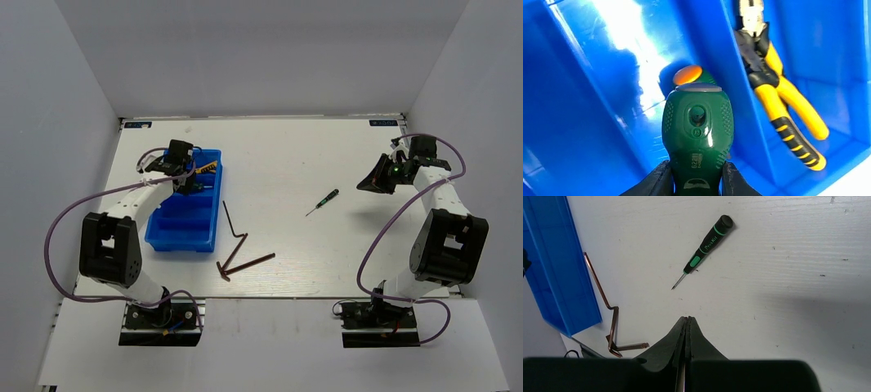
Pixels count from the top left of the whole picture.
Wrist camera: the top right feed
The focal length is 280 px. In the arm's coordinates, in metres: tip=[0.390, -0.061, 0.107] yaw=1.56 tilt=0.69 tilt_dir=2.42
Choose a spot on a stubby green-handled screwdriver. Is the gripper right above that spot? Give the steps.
Stubby green-handled screwdriver: pixel (697, 141)
Where the gripper would land: (650, 122)
Offset right in the picture ≈ -0.009 m (measured in the arm's xy plane; from this camera angle, the point appears right of the landing spot)
Offset up in the picture ≈ 0.023 m (measured in the arm's xy plane; from this camera angle, the point appears below the landing spot)
Picture right, in the arm's axes = (cos(yaw), sin(yaw)) = (cos(1.56), sin(1.56)) = (0.011, 1.000)
Picture up, in the arm's axes = (-sin(yaw), cos(yaw)) = (-1.000, 0.011)
Move = offset right × picture right + offset up × picture up = -0.009 × (0.011, 1.000) + 0.023 × (-1.000, 0.011) = (-0.023, -0.009) m
Target = tip + move = (0.390, -0.061) + (-0.023, -0.009) = (0.367, -0.070) m
Distance to move = √((-0.023)² + (-0.009)²) = 0.025 m
Lined up (within 0.02 m)? 0.025 ≥ 0.02, so no
